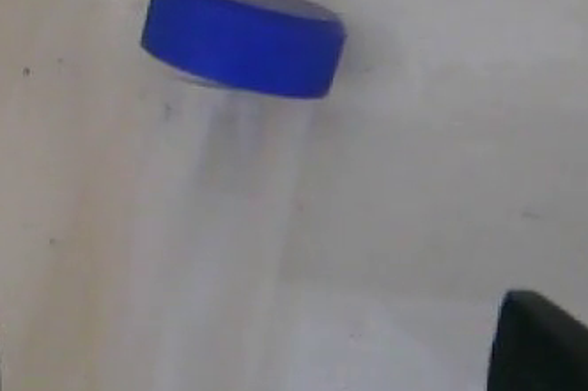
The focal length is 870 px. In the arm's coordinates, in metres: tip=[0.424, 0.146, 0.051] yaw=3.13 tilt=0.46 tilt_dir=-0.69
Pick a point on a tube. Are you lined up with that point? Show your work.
Tube: at (213, 324)
Going straight down, the gripper lands at: (339, 268)
Error right in the image ≈ -0.025 m
Error up in the image ≈ -0.013 m
Image right, in the arm's axes = (cos(yaw), sin(yaw)) = (cos(3.13), sin(3.13)) = (-1.000, 0.012)
Image up, in the arm's axes = (-sin(yaw), cos(yaw)) = (-0.012, -1.000)
Move = error right · image right + error up · image up = -0.025 · (-1.000, 0.012) + (-0.013) · (-0.012, -1.000) = (0.025, 0.013) m
Target = tip + move = (0.424, 0.146) + (0.025, 0.013) = (0.449, 0.159) m
Length of the move = √(0.025² + 0.013²) = 0.028 m
Lined up (within 0.02 m)? 0.028 ≥ 0.02, so no
